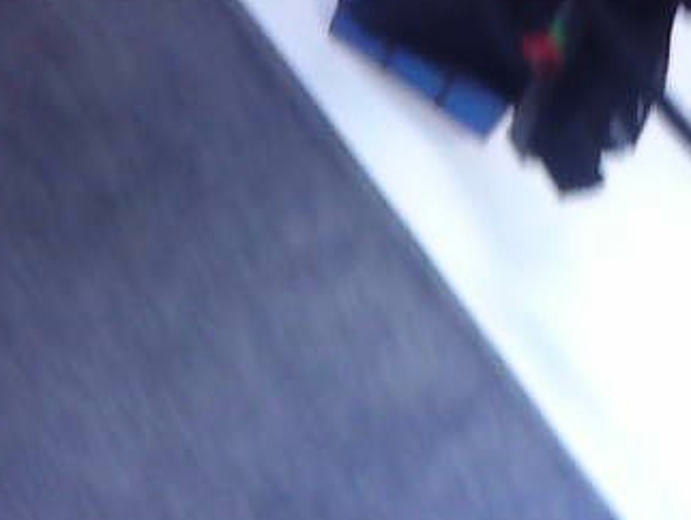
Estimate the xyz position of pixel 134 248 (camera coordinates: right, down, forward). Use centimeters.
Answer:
(-5.2, -0.3, 25.3)

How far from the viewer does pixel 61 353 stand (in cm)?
24.6

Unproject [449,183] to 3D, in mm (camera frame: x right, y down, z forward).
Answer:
(31, -23, 295)

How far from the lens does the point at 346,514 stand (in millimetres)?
250

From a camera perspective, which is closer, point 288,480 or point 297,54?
point 288,480

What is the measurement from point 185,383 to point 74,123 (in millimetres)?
70

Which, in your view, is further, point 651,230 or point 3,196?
point 651,230

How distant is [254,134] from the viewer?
264mm

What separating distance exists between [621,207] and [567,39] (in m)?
0.124

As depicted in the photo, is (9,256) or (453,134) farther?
(453,134)

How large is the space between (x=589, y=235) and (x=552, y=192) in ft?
0.059

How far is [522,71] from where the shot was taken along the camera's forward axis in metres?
0.233

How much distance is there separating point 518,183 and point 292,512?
0.121m

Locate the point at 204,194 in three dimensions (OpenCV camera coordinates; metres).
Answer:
(-0.036, -0.017, 0.259)

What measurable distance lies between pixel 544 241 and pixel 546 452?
68mm

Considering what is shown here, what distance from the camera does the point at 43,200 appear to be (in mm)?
252

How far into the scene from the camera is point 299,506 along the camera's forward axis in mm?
248

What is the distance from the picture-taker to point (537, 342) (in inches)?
11.43

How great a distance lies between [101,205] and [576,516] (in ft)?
0.490

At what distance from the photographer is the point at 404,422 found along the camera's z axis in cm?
25.7

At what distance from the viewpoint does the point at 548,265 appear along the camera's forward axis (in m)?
0.296
